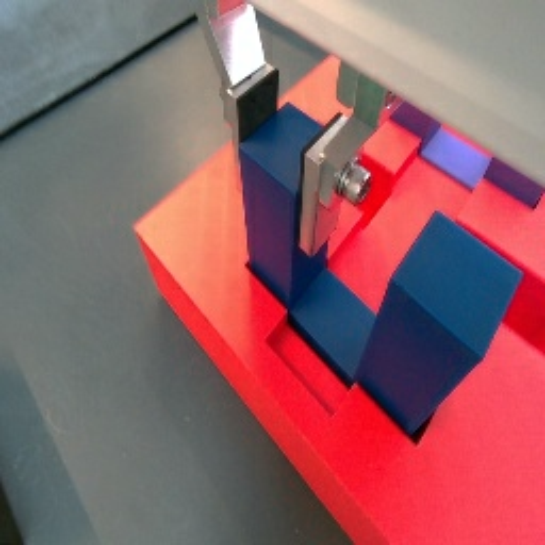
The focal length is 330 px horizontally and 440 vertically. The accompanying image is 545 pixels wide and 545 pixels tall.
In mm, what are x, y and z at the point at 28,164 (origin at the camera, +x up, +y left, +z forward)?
(73, 216, 299)

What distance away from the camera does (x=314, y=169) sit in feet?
0.362

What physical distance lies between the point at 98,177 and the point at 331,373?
0.240 meters

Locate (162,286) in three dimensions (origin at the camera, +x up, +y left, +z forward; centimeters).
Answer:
(-0.7, 6.7, 21.4)

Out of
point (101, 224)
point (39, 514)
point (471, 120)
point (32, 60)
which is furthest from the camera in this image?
point (32, 60)

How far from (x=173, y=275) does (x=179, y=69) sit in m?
0.252

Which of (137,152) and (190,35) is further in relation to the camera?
(190,35)

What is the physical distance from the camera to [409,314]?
0.106 m

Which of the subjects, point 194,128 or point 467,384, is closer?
point 467,384

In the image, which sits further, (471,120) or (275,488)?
(275,488)

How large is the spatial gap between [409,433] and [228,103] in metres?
0.127

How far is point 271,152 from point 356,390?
86mm

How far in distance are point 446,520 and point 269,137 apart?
0.430ft

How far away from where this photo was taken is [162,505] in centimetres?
17.8

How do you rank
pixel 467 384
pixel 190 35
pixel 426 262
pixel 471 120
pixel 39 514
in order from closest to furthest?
pixel 471 120, pixel 426 262, pixel 467 384, pixel 39 514, pixel 190 35

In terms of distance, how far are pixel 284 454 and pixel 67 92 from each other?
34.0cm

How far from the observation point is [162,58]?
371 mm

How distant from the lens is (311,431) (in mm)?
141

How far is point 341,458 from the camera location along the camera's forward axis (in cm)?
13.6

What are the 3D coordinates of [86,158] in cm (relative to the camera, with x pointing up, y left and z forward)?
(7.8, 16.4, 30.0)

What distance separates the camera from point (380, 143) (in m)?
0.221

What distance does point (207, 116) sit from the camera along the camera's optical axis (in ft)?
1.061

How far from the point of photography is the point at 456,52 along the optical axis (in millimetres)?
61
